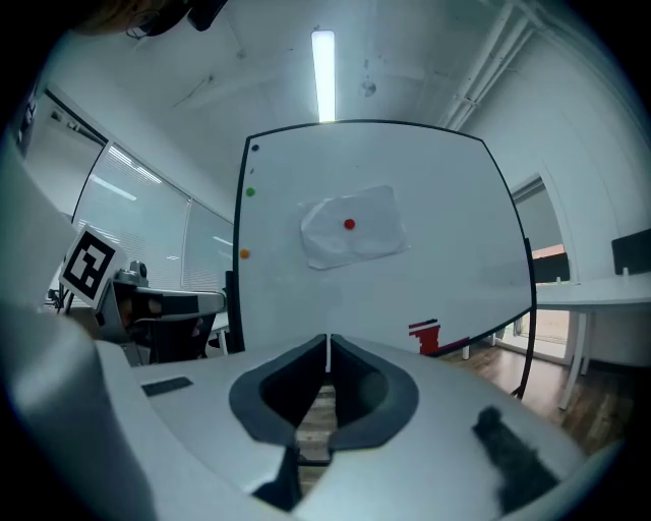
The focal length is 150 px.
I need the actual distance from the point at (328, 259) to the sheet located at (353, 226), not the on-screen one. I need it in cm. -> 12.0 cm.
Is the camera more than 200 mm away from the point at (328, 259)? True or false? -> True.
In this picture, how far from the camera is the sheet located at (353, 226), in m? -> 0.427 m.
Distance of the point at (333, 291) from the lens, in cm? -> 40.3 cm.
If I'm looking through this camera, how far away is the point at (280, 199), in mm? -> 454 mm.
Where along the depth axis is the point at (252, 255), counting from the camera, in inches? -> 16.9 in.
